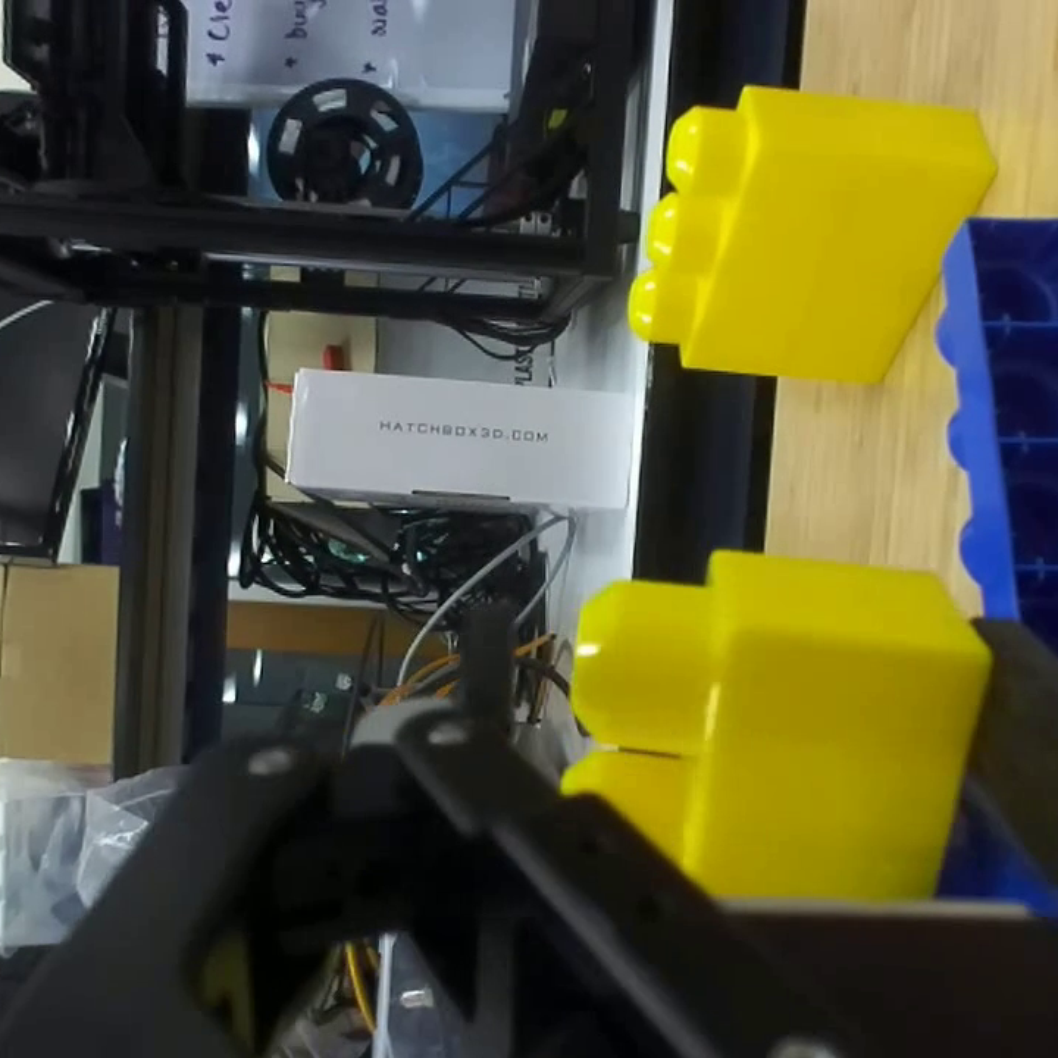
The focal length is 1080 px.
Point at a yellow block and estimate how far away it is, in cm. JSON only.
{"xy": [830, 185], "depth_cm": 34.3}
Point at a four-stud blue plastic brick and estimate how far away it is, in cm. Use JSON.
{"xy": [1054, 541], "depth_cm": 26.7}
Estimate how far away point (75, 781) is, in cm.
127.2
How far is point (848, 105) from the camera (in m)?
0.35
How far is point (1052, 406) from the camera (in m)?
0.28
